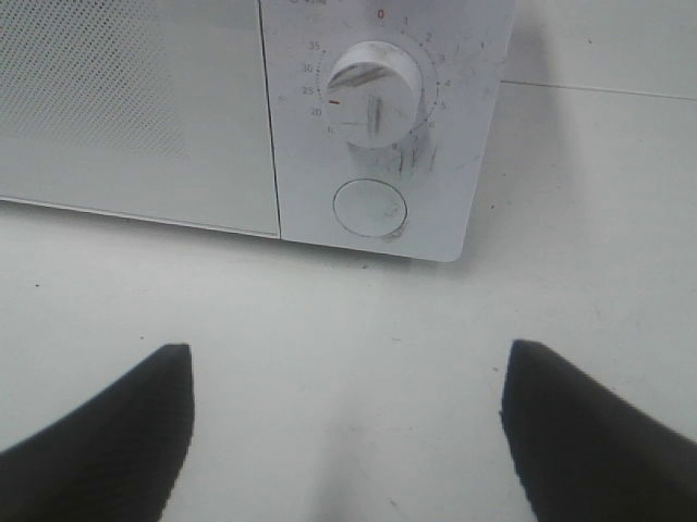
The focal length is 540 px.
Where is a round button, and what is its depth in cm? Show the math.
Location: (371, 207)
Opposite edges: (333, 208), (405, 208)
Size in pixels = 405 − 333 = 72 px
Real size ≈ 3.5 cm
Depth = focal length × real size ÷ size in pixels = 540 × 3.5 ÷ 72 = 26.2 cm
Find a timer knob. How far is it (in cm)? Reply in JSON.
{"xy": [376, 92], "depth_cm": 20.1}
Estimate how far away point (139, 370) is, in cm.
10.1
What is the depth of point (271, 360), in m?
0.248
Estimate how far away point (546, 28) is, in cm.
55.2
